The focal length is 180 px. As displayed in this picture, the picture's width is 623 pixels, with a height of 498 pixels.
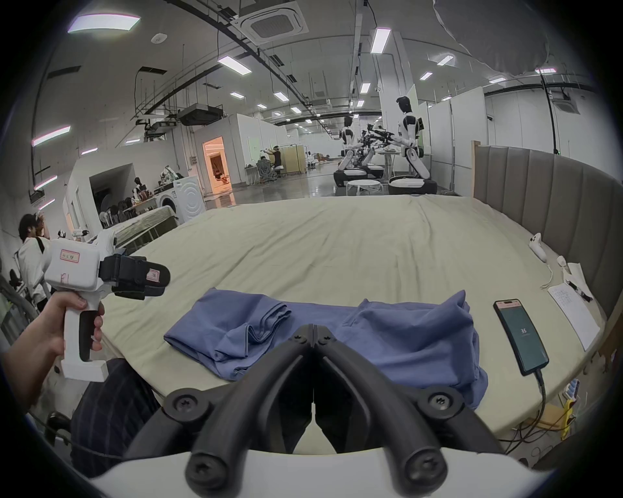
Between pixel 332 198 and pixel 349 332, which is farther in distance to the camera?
pixel 332 198

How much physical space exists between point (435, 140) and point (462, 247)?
3980 millimetres

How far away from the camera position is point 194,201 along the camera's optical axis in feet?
8.360

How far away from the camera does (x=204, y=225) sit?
3.034 feet

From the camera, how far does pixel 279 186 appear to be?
548.2 centimetres

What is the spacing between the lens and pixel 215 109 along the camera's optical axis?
5156mm

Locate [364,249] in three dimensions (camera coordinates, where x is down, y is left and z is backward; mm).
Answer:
(1, -141, -473)

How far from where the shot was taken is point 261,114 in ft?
22.768

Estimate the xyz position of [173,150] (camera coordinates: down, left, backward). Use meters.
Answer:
(-4.136, 5.740, -5.561)

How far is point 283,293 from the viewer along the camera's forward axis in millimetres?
358

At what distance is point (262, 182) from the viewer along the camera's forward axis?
6.841m

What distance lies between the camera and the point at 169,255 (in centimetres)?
62.3

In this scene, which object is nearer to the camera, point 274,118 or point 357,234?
point 357,234

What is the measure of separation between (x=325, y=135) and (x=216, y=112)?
4.628 m

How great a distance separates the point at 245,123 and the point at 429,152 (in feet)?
22.754

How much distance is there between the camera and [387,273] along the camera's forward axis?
0.371 metres

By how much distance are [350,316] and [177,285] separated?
452 millimetres

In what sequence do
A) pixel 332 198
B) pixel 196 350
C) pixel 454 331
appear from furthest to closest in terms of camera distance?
pixel 332 198 → pixel 196 350 → pixel 454 331

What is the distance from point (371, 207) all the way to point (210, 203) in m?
5.570

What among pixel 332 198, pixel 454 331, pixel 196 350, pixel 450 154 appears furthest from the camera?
pixel 450 154

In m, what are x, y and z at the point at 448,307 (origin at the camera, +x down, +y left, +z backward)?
(0.061, -0.143, -0.152)

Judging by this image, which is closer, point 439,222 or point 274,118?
point 439,222

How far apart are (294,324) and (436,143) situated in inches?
171.83
